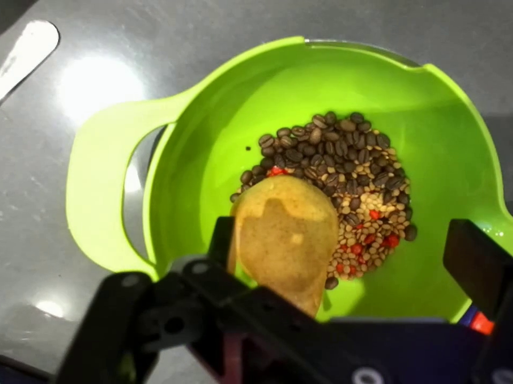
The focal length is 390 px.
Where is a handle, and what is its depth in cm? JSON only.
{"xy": [110, 135], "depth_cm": 18.7}
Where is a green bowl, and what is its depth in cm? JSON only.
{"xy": [297, 78], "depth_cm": 24.3}
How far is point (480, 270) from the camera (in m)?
0.136
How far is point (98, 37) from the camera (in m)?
0.261
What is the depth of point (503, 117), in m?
0.295
